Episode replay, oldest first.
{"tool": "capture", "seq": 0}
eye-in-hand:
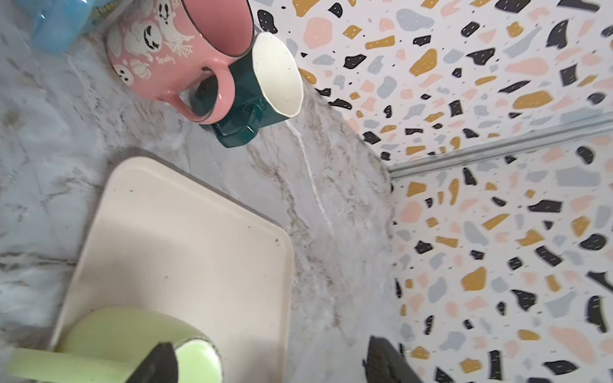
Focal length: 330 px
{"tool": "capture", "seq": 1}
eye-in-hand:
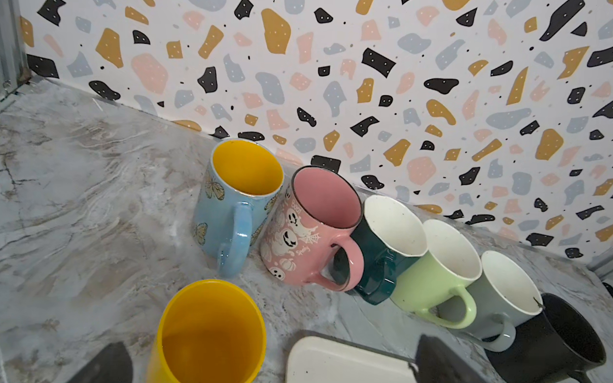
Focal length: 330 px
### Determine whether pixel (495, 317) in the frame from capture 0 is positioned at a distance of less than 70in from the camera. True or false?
true

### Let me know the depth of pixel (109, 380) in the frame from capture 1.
about 3.1in

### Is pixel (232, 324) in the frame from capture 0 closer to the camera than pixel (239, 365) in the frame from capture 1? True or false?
false

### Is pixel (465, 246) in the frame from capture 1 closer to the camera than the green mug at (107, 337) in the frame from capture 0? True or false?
false

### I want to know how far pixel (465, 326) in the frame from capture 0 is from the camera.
about 30.7in

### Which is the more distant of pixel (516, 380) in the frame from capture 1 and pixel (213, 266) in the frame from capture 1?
pixel (516, 380) in the frame from capture 1

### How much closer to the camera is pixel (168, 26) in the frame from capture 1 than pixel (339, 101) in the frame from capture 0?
10.8in

